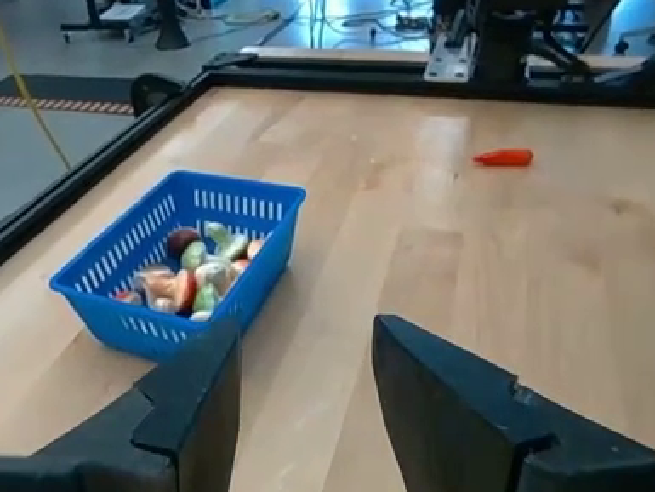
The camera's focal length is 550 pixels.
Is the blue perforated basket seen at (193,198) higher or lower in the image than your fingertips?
The blue perforated basket seen at (193,198) is higher in the image.
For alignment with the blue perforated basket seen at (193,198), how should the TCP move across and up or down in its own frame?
It's 61 mm left and 53 mm down in the gripper's frame.
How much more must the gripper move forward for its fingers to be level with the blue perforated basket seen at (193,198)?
Around 325 mm to go.
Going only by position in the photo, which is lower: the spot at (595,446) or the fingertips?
The spot at (595,446) is lower in the photo.
